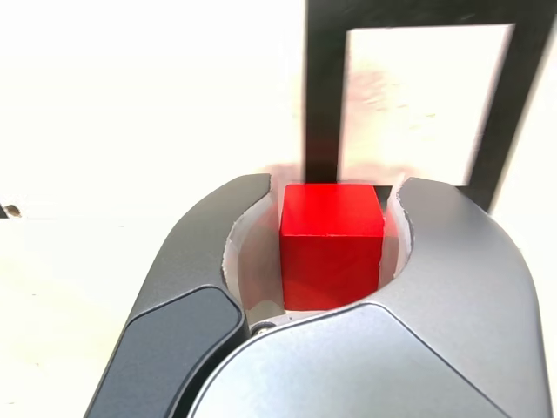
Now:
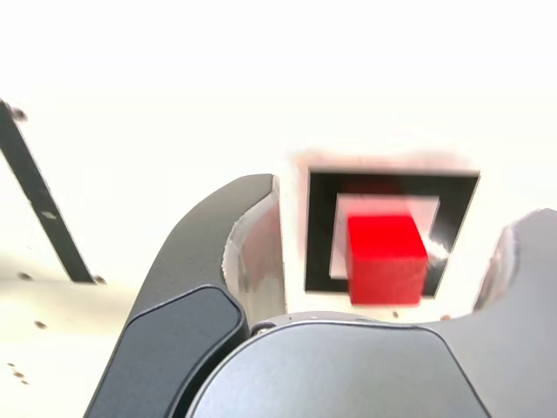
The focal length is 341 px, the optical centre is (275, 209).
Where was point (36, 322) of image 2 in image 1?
out of view
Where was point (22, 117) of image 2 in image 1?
out of view
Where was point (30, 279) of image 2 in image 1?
out of view
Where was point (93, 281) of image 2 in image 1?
[4, 214]
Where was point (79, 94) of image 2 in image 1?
out of view
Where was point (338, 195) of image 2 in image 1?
[351, 27]
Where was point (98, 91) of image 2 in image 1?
out of view
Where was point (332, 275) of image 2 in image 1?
[342, 182]
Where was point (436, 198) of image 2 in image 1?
[502, 25]
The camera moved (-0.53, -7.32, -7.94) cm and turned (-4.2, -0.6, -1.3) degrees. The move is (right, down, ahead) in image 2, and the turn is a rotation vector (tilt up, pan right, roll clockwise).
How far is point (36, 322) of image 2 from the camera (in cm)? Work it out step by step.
Same point in image 1: out of view, so can't triangulate
Depth: about 31.3 cm
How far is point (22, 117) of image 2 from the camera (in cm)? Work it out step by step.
Same point in image 1: out of view, so can't triangulate
Depth: about 19.4 cm
